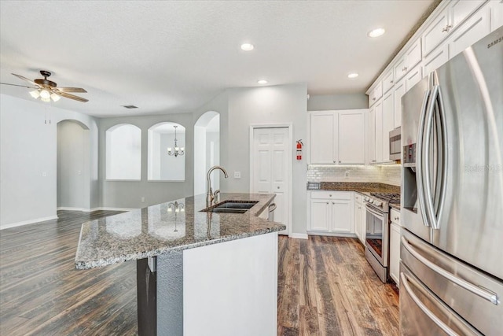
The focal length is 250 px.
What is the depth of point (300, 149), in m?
4.461
